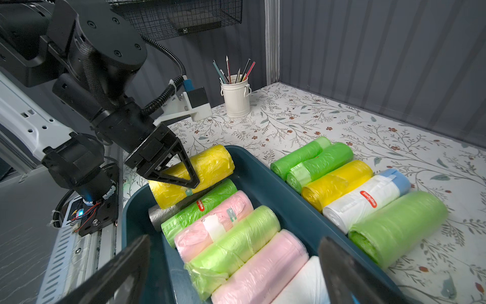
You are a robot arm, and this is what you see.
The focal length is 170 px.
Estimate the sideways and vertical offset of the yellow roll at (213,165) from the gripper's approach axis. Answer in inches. Left by 1.5 inches, down by 2.3 inches.
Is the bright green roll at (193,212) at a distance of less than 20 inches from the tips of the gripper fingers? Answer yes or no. Yes.
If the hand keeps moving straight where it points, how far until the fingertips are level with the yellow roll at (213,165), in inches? Around 7.0 inches.
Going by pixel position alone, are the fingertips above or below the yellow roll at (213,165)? Below.
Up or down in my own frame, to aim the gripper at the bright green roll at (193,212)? Down.
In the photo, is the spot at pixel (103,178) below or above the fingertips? Above.
